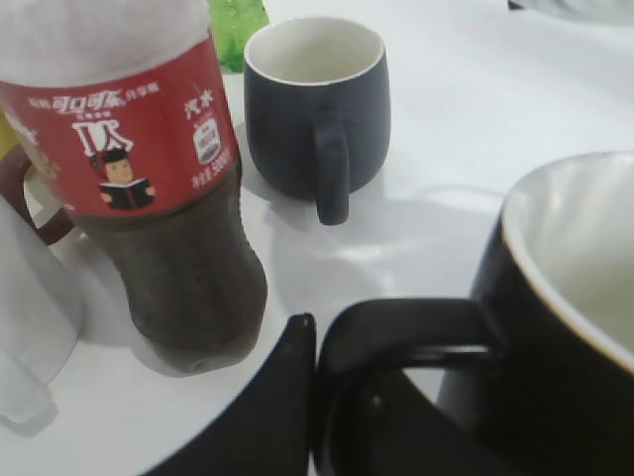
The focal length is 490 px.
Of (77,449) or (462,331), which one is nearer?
(462,331)

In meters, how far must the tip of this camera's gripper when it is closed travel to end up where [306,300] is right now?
0.13

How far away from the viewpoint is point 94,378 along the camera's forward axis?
0.23 metres

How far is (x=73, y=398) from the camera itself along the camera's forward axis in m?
0.22

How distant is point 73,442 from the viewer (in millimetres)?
207

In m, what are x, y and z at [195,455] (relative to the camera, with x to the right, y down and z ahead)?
(-0.016, 0.031, 0.064)

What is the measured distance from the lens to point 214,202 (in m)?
0.15

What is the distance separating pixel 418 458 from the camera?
64 millimetres

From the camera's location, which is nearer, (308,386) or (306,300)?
(308,386)

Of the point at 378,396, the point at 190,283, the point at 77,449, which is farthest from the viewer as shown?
the point at 77,449

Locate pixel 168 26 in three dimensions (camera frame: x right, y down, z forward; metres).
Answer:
(-0.035, -0.045, 0.114)

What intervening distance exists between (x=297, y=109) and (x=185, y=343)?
0.402ft

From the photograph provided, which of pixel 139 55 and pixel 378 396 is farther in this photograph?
pixel 139 55

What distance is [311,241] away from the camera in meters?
0.28

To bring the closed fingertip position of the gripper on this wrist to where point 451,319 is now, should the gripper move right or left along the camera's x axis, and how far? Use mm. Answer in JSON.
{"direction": "right", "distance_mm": 21}

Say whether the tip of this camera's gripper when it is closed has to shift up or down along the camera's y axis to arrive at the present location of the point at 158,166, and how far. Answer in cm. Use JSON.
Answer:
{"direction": "up", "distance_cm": 5.0}

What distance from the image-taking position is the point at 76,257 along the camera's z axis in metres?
0.28

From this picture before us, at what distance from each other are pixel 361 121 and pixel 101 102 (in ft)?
0.52

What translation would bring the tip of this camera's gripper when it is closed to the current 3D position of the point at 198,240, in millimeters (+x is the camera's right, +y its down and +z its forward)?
(-42, -29, 41)

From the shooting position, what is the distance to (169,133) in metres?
0.13

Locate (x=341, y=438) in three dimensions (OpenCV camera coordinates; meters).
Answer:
(0.004, 0.040, 0.090)

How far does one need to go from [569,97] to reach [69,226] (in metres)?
0.34

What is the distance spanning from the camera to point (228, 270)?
0.18m

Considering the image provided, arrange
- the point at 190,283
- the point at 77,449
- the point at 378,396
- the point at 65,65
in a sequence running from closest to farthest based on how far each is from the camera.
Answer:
the point at 378,396 → the point at 65,65 → the point at 190,283 → the point at 77,449

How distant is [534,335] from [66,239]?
0.27 meters

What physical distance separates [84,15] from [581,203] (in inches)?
4.62

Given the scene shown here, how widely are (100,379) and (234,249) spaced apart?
4.05 inches
